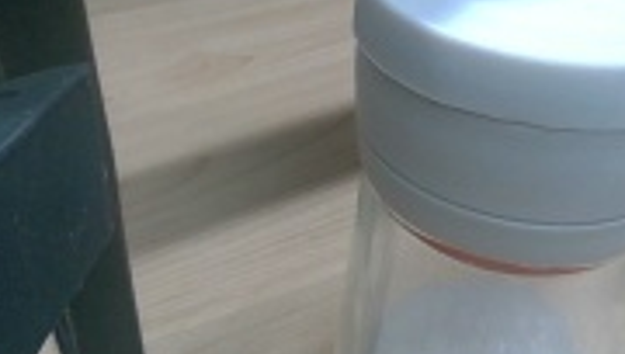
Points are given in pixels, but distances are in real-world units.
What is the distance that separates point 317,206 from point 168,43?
0.471 ft

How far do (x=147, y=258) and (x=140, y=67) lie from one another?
0.127 m

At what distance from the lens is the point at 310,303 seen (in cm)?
25.4

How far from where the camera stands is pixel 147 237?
0.909 ft

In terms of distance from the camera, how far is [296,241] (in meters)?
0.276

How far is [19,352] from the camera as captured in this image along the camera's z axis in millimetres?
82

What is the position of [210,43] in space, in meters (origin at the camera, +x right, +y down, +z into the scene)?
(-0.051, -0.068, 0.384)

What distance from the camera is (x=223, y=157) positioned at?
0.313 metres

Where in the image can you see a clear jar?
(546, 26)

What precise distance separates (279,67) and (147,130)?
74mm

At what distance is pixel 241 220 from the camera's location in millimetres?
284

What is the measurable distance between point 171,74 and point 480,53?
0.278 m

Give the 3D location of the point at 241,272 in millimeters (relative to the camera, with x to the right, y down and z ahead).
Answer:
(-24, 32, 265)

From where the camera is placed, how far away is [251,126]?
1.076ft

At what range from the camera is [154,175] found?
0.997 feet
